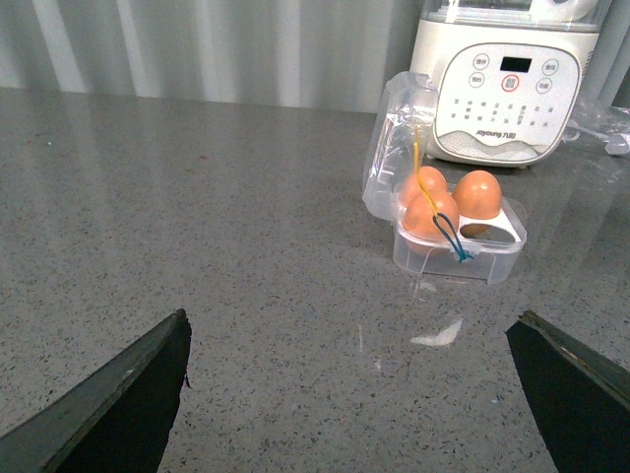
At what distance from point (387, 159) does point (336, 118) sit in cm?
43.0

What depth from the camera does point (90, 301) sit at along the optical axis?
10.88 inches

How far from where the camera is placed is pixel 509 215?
0.335 m

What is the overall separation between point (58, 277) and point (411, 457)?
27.5 centimetres

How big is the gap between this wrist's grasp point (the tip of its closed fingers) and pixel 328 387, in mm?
137

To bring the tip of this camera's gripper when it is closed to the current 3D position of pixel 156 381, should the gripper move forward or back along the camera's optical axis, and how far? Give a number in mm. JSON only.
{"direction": "back", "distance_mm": 20}

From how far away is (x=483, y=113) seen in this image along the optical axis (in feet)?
1.524

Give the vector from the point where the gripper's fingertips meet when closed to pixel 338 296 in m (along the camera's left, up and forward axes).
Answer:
(-0.009, -0.018, 0.190)

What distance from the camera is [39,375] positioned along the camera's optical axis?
0.731 ft

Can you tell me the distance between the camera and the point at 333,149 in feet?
1.850

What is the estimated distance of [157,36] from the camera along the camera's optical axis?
2.330ft

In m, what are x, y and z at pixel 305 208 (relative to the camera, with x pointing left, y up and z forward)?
(0.009, 0.035, 0.406)

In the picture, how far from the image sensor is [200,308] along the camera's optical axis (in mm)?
274

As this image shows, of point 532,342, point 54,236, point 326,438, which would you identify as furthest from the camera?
point 54,236

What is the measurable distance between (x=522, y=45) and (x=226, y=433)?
47.1cm

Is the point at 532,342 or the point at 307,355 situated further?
the point at 307,355

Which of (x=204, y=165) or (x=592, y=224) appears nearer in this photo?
(x=592, y=224)

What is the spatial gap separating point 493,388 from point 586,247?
0.738 feet

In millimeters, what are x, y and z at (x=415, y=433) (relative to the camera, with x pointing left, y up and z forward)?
(-53, -99, 203)

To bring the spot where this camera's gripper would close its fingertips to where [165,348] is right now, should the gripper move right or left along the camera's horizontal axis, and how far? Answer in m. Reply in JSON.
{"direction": "left", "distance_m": 0.041}

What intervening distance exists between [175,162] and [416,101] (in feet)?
1.083

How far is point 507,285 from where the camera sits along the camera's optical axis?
0.314 meters

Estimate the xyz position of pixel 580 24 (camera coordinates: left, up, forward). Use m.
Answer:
(-0.304, 0.249, 0.445)

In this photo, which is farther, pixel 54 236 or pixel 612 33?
pixel 612 33

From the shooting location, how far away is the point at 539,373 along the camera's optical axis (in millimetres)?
89

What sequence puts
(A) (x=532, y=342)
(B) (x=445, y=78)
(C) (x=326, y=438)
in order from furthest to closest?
(B) (x=445, y=78) → (C) (x=326, y=438) → (A) (x=532, y=342)

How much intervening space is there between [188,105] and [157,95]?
0.283 ft
